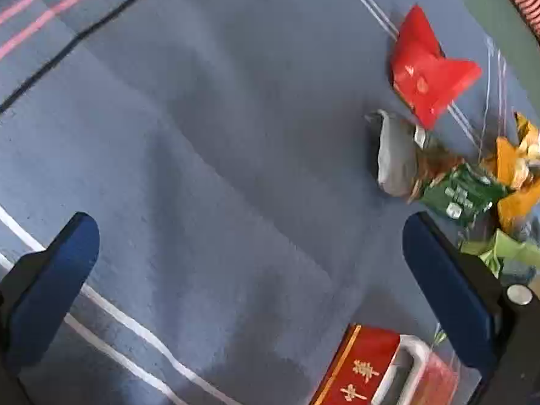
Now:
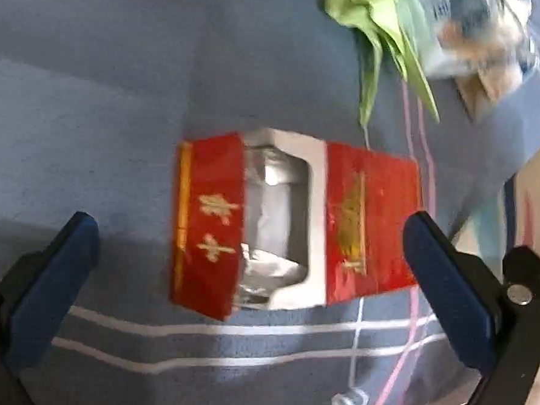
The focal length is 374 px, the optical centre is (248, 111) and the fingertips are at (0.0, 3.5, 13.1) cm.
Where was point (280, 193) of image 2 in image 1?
[392, 373]
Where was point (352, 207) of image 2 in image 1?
[422, 390]
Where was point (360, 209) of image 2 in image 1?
[424, 393]
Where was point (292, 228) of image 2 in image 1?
[389, 395]
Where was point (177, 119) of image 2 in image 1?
[352, 307]
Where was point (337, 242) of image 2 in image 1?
out of view
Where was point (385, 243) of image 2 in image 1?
out of view
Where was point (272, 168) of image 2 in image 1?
[400, 358]
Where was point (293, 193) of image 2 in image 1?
[398, 374]
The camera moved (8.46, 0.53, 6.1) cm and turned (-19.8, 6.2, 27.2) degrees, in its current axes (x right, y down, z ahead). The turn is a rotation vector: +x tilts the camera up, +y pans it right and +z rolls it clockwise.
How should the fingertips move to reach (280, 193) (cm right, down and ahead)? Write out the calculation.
In image 1: (392, 373)
Lens distortion: too large to triangulate
Depth: about 11.6 cm
Right of the camera = (x - centre x) * depth / focal length = (280 - 248) * 11.6 / 374 = 1.0 cm
Down from the camera = (y - centre y) * depth / focal length = (193 - 111) * 11.6 / 374 = 2.5 cm
Offset = (right, down, depth) - fingertips = (1.0, 2.5, 11.6) - (0.0, 3.5, 13.1) = (1.0, -1.0, -1.5) cm
Is that point where the fingertips would close? maybe
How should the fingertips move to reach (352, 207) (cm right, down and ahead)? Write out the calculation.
In image 1: (422, 390)
Lens distortion: too large to triangulate
Depth: about 12.2 cm
Right of the camera: about 3.6 cm
Down from the camera: about 3.3 cm
Offset = (right, down, depth) - fingertips = (3.6, 3.3, 12.2) - (0.0, 3.5, 13.1) = (3.6, -0.2, -0.9) cm
Is that point where the fingertips would close? maybe
